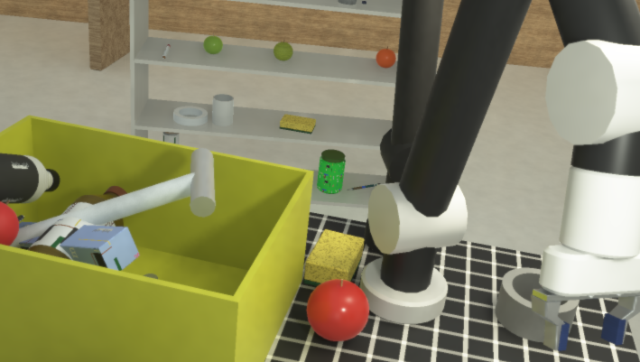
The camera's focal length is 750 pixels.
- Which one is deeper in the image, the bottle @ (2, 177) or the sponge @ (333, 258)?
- Farther: the sponge
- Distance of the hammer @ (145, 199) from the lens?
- The camera is 86.0 centimetres from the hammer @ (145, 199).
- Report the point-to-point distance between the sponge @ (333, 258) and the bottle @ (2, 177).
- roughly 43.0 centimetres
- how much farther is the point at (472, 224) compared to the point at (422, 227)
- About 156.4 centimetres.
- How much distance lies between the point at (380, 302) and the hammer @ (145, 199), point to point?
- They're about 32.9 centimetres apart.
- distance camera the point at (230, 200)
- About 100.8 centimetres.
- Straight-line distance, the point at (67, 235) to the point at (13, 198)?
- ~10.5 centimetres
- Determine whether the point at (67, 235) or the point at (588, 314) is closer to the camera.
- Closer: the point at (67, 235)
